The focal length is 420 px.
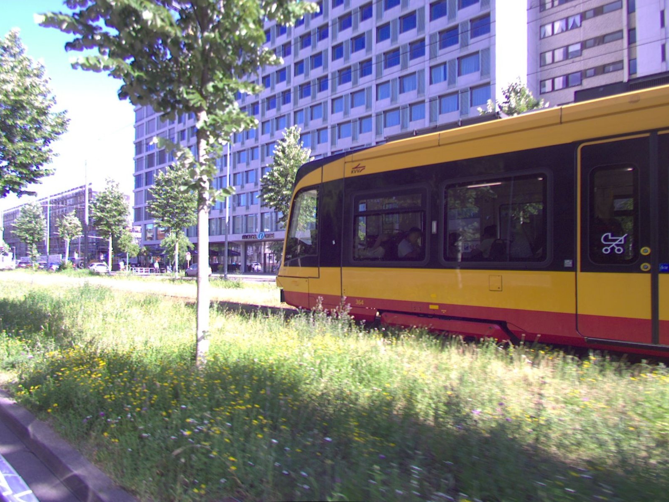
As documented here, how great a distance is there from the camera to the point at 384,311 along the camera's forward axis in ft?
22.9

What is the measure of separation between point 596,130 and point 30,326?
366 inches

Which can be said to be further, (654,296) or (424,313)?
(424,313)

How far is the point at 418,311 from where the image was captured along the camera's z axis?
657 centimetres

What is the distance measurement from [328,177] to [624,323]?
16.4ft

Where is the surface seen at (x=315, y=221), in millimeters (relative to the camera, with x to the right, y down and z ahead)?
(-378, -549, 8162)

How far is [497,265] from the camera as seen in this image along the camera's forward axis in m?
5.86

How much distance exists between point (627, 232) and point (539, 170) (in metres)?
1.24

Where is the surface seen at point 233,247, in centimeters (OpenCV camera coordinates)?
(-1428, -55, 5867)

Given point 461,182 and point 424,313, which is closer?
point 461,182

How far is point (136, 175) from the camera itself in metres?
78.1

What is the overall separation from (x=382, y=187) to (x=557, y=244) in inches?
109

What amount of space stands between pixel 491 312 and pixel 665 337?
6.10 ft

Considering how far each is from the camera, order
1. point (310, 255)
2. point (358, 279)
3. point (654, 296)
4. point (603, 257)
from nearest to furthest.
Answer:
point (654, 296), point (603, 257), point (358, 279), point (310, 255)

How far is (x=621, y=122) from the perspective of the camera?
5.06 metres

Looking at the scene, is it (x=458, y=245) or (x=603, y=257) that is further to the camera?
(x=458, y=245)

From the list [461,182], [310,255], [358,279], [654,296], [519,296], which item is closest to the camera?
[654,296]

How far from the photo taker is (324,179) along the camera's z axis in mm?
7909

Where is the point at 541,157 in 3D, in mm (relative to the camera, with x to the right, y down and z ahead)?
(2694, -1186, 5523)

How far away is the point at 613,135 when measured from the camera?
5.12 meters

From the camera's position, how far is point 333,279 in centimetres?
765

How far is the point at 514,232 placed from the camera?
5804 millimetres

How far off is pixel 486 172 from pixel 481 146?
398mm
